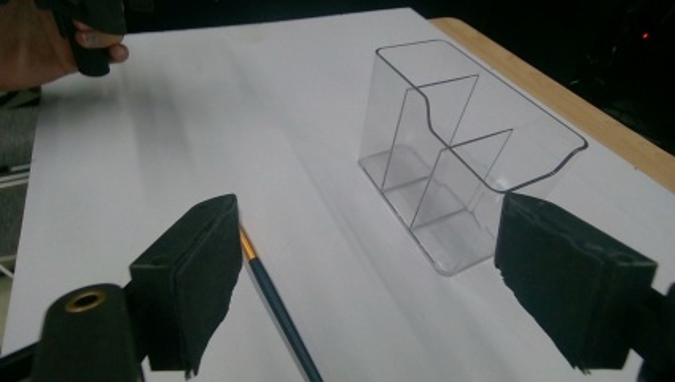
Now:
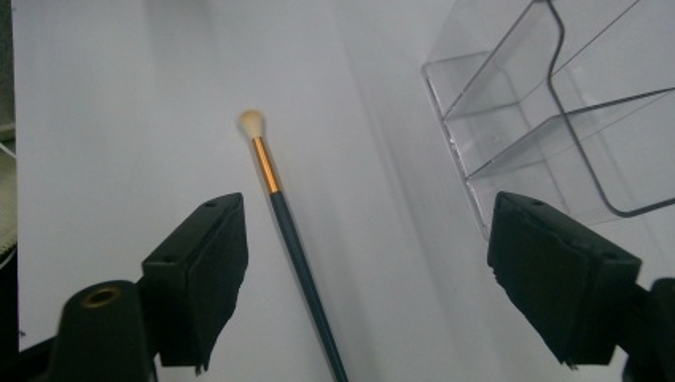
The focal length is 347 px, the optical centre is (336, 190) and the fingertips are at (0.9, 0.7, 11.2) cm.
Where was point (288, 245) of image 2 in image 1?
[267, 297]
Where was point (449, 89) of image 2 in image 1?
[379, 170]
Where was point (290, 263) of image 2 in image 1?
[269, 310]
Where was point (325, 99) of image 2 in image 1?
[285, 189]
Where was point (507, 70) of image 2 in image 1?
[412, 148]
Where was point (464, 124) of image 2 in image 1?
[398, 194]
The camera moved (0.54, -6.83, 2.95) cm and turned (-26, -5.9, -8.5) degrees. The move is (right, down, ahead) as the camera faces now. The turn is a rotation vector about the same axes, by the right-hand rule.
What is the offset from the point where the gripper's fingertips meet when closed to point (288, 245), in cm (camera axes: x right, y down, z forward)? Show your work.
In image 1: (267, 297)
Lens distortion: small
Corrected for the turn = (267, 297) rotated by (26, 5.9, 8.5) degrees = (303, 128)
Disparity in y = 128 - 245 = -117 px
Pixels from centre = 128 - 190 = -62 px
Depth = (focal length * move down - pixels from centre * move ahead) / disparity = (347 * (-6.83) - (-62) * 2.95) / (-117) = (-2370.01 - (-182.9)) / (-117) = -2187.11 / (-117) = 18.7 cm
Right of the camera = (x - centre x) * depth / focal length = (288 - 336) * 18.7 / 347 = -2.6 cm
Down from the camera = (y - centre y) * depth / focal length = (245 - 190) * 18.7 / 347 = 3.0 cm
From the fingertips = (right, down, depth) - fingertips = (-2.6, 3.0, 18.7) - (0.9, 0.7, 11.2) = (-3.5, 2.3, 7.5) cm
Between the fingers? no
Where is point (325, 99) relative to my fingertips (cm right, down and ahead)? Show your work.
In image 1: (285, 189)
Lens distortion: small
Corrected for the turn = (285, 189) rotated by (26, 5.9, 8.5) degrees = (331, 15)
Disparity in y = 15 - 99 = -84 px
Pixels from centre = 15 - 190 = -175 px
Depth = (focal length * move down - pixels from centre * move ahead) / disparity = (347 * (-6.83) - (-175) * 2.95) / (-84) = (-2370.01 - (-516.25)) / (-84) = -1853.76 / (-84) = 22.1 cm
Right of the camera = (x - centre x) * depth / focal length = (325 - 336) * 22.1 / 347 = -0.7 cm
Down from the camera = (y - centre y) * depth / focal length = (99 - 190) * 22.1 / 347 = -5.8 cm
From the fingertips = (right, down, depth) - fingertips = (-0.7, -5.8, 22.1) - (0.9, 0.7, 11.2) = (-1.6, -6.5, 10.9) cm
Between the fingers? no
